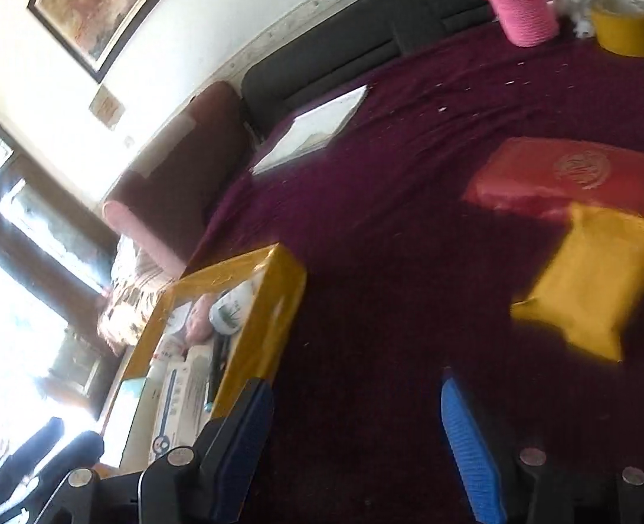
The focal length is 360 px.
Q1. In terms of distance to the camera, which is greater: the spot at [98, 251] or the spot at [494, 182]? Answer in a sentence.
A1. When the spot at [98, 251] and the spot at [494, 182] are compared by camera distance, the farther is the spot at [98, 251].

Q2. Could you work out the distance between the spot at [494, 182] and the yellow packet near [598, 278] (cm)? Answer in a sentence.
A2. The real-world distance between the spot at [494, 182] and the yellow packet near [598, 278] is approximately 11.6 centimeters.

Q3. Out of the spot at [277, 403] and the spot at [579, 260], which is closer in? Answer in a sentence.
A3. From the camera's viewpoint, the closer of the spot at [277, 403] and the spot at [579, 260] is the spot at [579, 260].

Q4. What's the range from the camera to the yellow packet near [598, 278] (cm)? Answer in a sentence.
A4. The estimated depth of the yellow packet near [598, 278] from the camera is 13.1 centimeters.

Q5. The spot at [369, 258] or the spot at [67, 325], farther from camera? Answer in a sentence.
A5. Between the spot at [369, 258] and the spot at [67, 325], the more distant from the lens is the spot at [67, 325].

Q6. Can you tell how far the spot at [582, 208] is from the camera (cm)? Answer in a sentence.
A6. In camera coordinates, the spot at [582, 208] has a depth of 16.2 centimeters.

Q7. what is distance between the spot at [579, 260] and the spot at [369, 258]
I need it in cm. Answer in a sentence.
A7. The distance separating the spot at [579, 260] and the spot at [369, 258] is roughly 17.2 centimeters.

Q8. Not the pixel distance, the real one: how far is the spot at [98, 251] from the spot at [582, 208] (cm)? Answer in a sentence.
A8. The actual distance between the spot at [98, 251] and the spot at [582, 208] is close to 348.3 centimeters.

